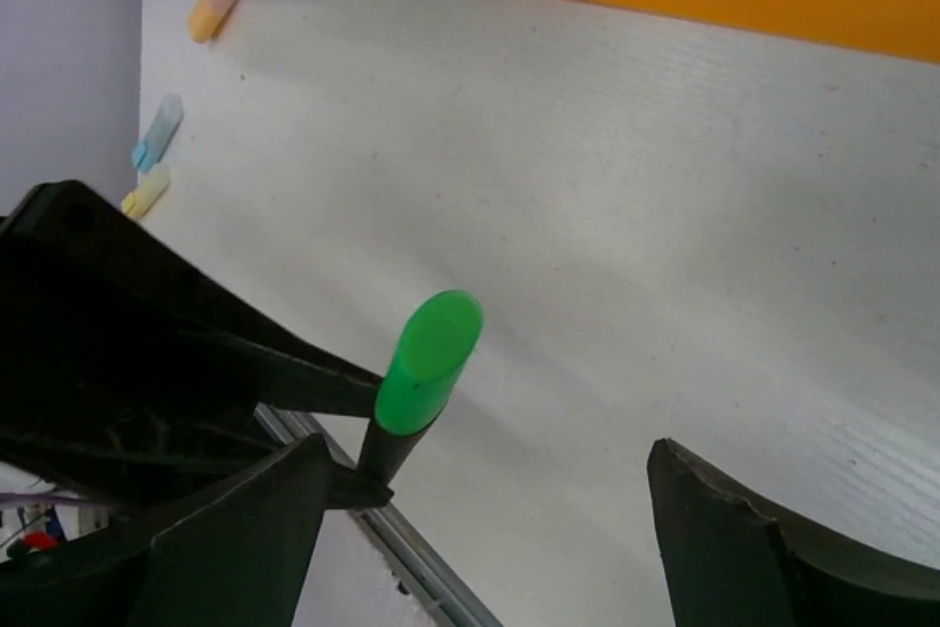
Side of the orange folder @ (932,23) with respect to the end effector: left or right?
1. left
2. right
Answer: 2. right
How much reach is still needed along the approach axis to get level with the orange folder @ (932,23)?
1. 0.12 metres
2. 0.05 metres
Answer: 1. 0.12 metres
